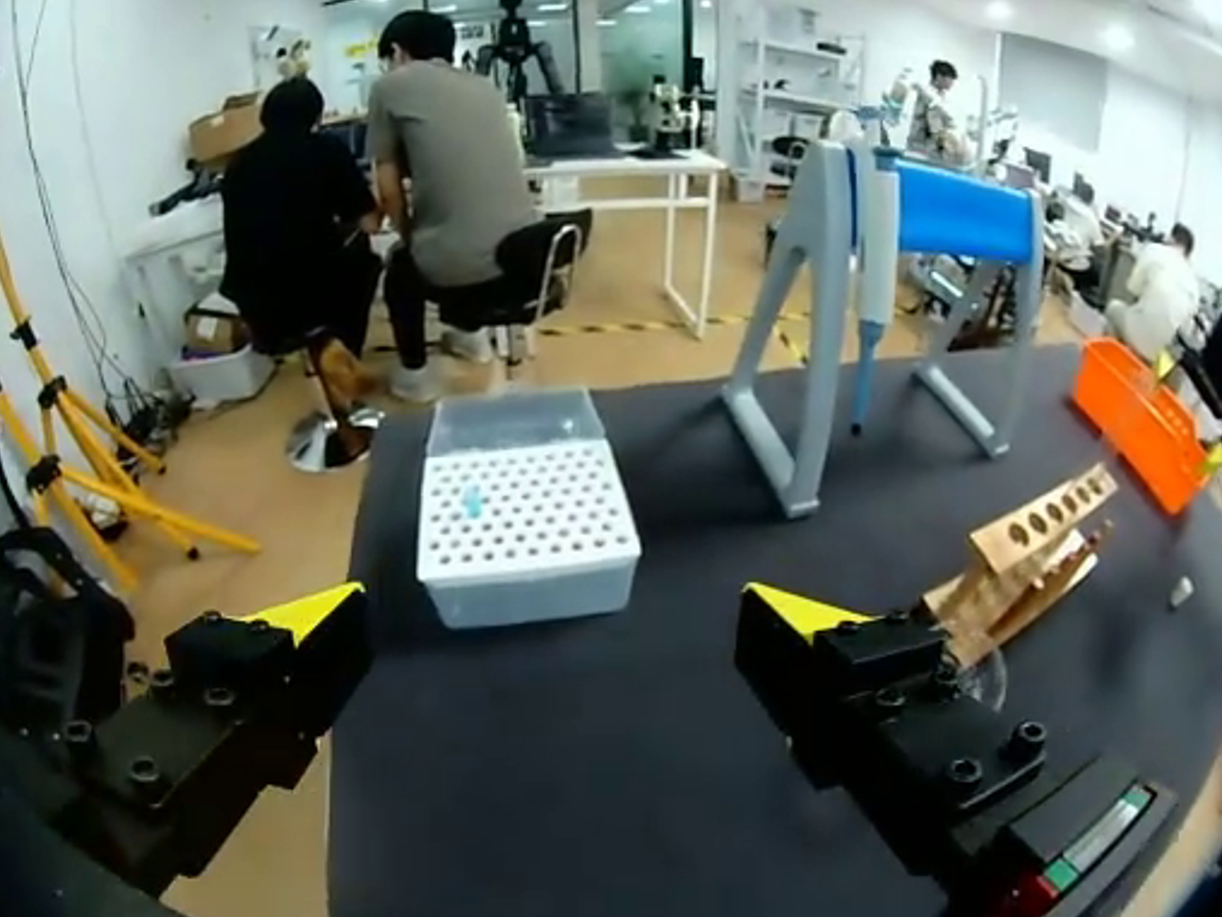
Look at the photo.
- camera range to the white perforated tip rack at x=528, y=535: 29.7 centimeters
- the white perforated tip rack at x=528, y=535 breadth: 13.1 centimeters
